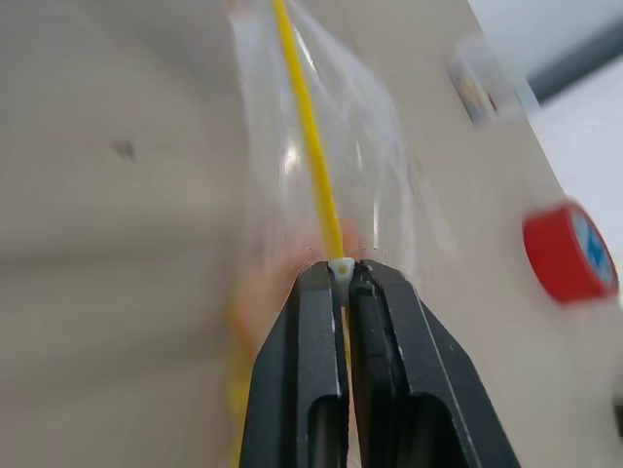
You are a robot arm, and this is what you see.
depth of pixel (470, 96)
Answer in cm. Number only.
45
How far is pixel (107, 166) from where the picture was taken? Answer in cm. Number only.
16
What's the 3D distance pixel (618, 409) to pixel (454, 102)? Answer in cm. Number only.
38
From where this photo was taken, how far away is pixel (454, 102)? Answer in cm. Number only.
43
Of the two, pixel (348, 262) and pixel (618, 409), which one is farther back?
pixel (618, 409)
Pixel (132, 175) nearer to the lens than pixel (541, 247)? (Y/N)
Y
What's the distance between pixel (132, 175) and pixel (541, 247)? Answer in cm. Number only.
41
